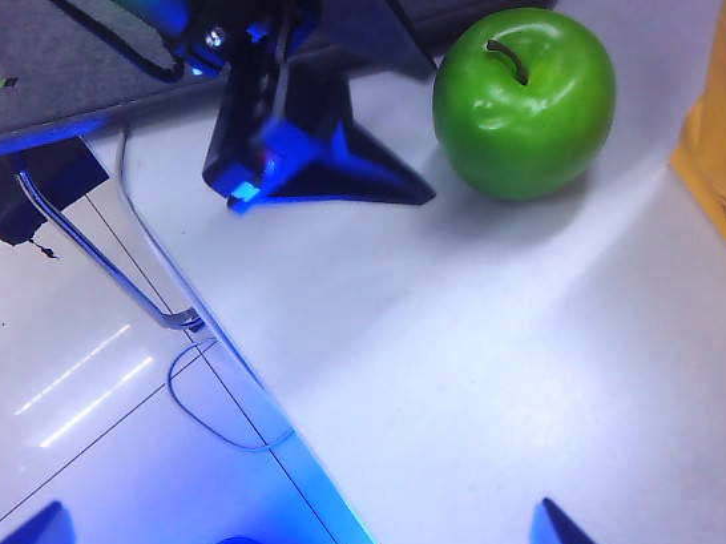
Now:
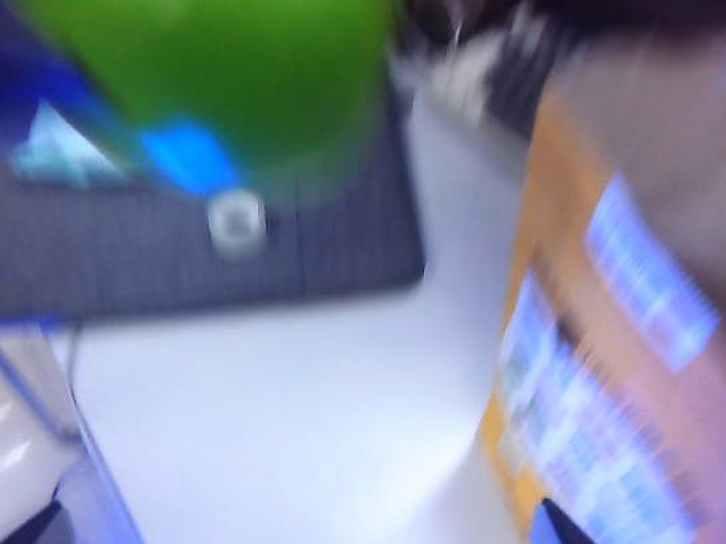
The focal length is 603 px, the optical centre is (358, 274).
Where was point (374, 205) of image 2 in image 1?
out of view
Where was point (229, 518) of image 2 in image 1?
[344, 317]
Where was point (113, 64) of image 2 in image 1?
moved
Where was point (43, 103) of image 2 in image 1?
moved
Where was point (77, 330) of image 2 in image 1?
[126, 136]
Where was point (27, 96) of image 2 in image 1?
moved
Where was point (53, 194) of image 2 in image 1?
out of view
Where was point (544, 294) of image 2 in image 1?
out of view
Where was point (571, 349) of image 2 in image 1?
out of view
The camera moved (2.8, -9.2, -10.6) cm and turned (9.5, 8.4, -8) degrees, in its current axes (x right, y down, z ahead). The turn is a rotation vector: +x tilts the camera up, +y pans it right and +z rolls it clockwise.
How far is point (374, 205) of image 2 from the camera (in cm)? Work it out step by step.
Same point in image 1: out of view, so can't triangulate
Depth by eye ≈ 51.6 cm
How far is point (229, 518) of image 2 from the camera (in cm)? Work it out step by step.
Same point in image 1: (344, 317)
Lens distortion: small
Without the rotation = (344, 317) rotated by (-9.5, -8.4, 8) degrees = (240, 412)
Shift in y = 412 - 518 = -106 px
Pixels from centre = 412 - 274 = 138 px
Depth = (focal length · move down - pixels from centre · move ahead) / shift = (603 · (-9.2) - 138 · (-10.6)) / (-106) = (-5547.6 - (-1462.8)) / (-106) = -4084.8 / (-106) = 38.5 cm
